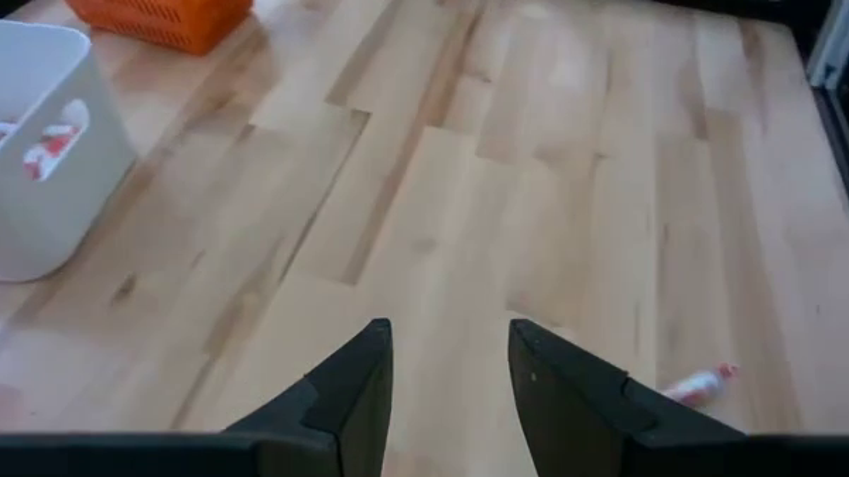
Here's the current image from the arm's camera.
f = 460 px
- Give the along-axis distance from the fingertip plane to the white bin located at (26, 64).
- Close to 214 millimeters.
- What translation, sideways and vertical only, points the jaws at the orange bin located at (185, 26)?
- Approximately 194 millimeters to the left and 107 millimeters up.
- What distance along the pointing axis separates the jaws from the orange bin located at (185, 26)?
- 314 millimeters or so.
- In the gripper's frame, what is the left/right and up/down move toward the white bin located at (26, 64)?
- The alignment correction needed for the white bin located at (26, 64) in the gripper's frame is 255 millimeters to the left and 73 millimeters up.
